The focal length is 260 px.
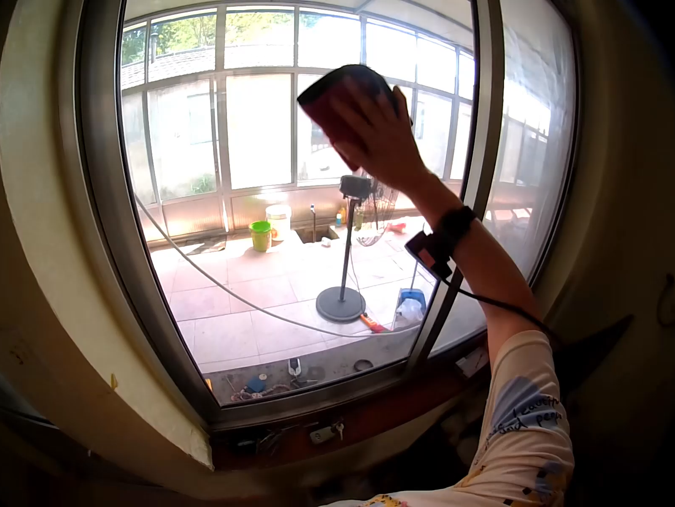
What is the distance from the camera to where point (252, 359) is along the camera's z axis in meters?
1.606

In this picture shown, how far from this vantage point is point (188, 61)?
395.6 cm

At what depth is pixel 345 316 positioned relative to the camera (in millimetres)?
2121

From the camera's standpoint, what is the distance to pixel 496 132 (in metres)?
0.353

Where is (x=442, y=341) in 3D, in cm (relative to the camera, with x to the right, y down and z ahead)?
(36.1, 29.3, 79.7)

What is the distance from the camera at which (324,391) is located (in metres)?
0.616

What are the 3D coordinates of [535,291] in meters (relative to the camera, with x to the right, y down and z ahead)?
(0.828, 0.151, 0.835)

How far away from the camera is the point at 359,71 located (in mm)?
258

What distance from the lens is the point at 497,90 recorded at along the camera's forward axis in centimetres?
31.0

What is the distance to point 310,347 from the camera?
1.758 metres

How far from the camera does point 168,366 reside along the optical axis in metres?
0.387

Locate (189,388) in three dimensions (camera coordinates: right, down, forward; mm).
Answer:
(-307, 290, 432)
